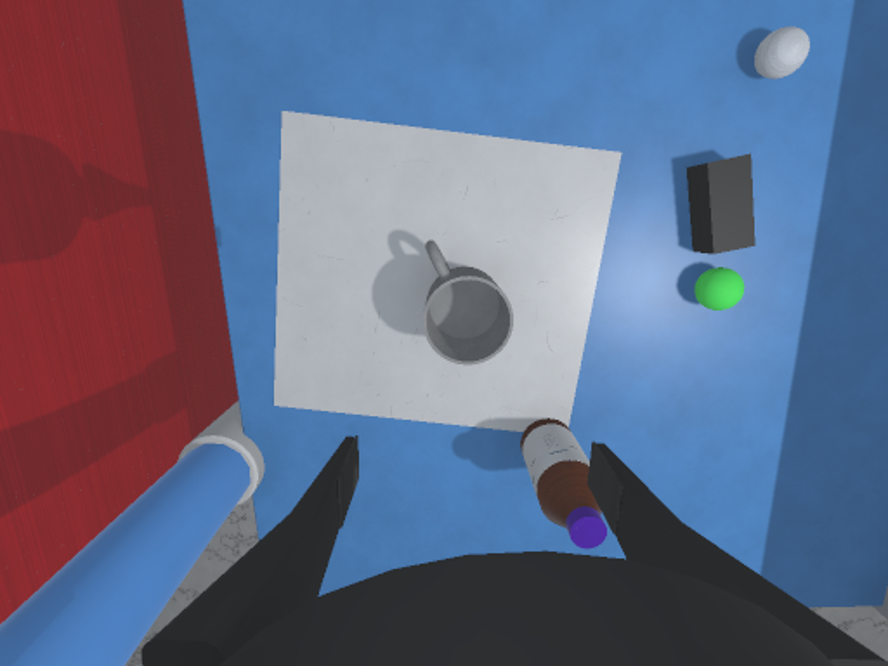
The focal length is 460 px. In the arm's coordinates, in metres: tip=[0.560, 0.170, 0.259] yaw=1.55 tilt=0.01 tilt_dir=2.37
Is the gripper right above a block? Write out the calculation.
Block: at (722, 205)
Where the gripper would land: (453, 292)
Gap right in the picture: about 0.245 m
Gap up in the picture: about 0.092 m
Picture right, in the arm's axes = (cos(yaw), sin(yaw)) = (cos(1.55), sin(1.55)) = (0.021, 1.000)
Picture up, in the arm's axes = (-sin(yaw), cos(yaw)) = (-1.000, 0.021)
Move = gap right * picture right + gap up * picture up = 0.245 * (0.021, 1.000) + 0.092 * (-1.000, 0.021) = (-0.087, 0.247) m
Goal = tip + move = (0.560, 0.170) + (-0.087, 0.247) = (0.473, 0.417) m
Length of the move = sqrt((-0.087)^2 + 0.247^2) = 0.262 m
Lined up (within 0.02 m)? 0.262 >= 0.02, so no
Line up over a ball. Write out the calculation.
Ball: at (718, 288)
Where the gripper would land: (453, 292)
Gap right in the picture: about 0.254 m
Gap up in the picture: about 0.015 m
Picture right, in the arm's axes = (cos(yaw), sin(yaw)) = (cos(1.55), sin(1.55)) = (0.021, 1.000)
Picture up, in the arm's axes = (-sin(yaw), cos(yaw)) = (-1.000, 0.021)
Move = gap right * picture right + gap up * picture up = 0.254 * (0.021, 1.000) + 0.015 * (-1.000, 0.021) = (-0.010, 0.254) m
Goal = tip + move = (0.560, 0.170) + (-0.010, 0.254) = (0.550, 0.424) m
Length of the move = sqrt((-0.010)^2 + 0.254^2) = 0.254 m
Lined up already (within 0.02 m)? 0.254 >= 0.02, so no
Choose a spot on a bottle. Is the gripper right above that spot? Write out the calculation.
Bottle: at (562, 481)
Where the gripper would land: (453, 292)
Gap right in the picture: about 0.099 m
Gap up in the picture: about -0.148 m
Picture right, in the arm's axes = (cos(yaw), sin(yaw)) = (cos(1.55), sin(1.55)) = (0.021, 1.000)
Picture up, in the arm's axes = (-sin(yaw), cos(yaw)) = (-1.000, 0.021)
Move = gap right * picture right + gap up * picture up = 0.099 * (0.021, 1.000) + (-0.148) * (-1.000, 0.021) = (0.150, 0.096) m
Goal = tip + move = (0.560, 0.170) + (0.150, 0.096) = (0.710, 0.266) m
Length of the move = sqrt(0.150^2 + 0.096^2) = 0.178 m
Lined up (within 0.02 m)? 0.178 >= 0.02, so no
